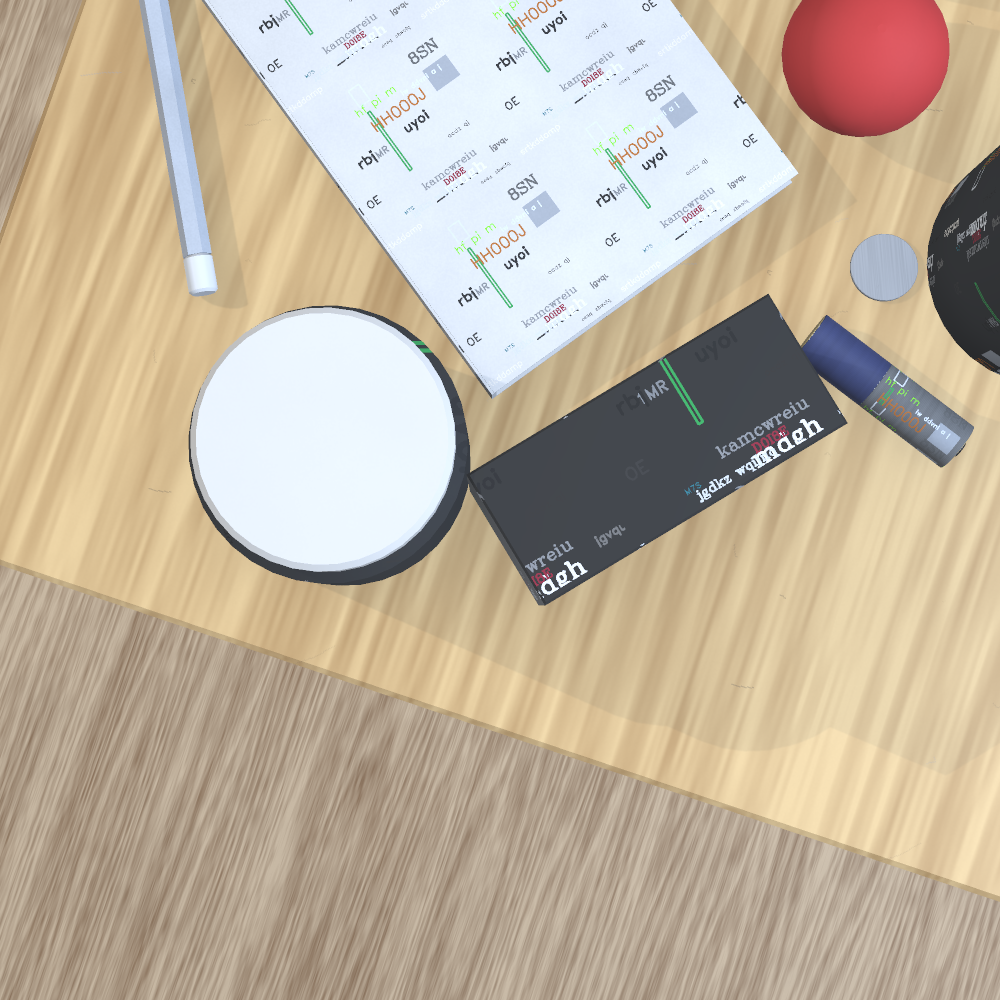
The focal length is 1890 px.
At what distance from the camera does the coin near (883, 267) appear? Don't use digits.
Sixty-seven centimetres.
Say the depth of the box near (654, 450). Don't use digits.
Fifty-eight centimetres.
Find the distance between the battery near (886, 392) and the camera. Don't use digits.
Sixty-five centimetres.
Does the spot at pixel (643, 360) or the jar near (330, 446) sit farther from the camera?
The spot at pixel (643, 360).
Depth reading at the spot at pixel (499, 397)? Don't use digits.
Sixty-seven centimetres.
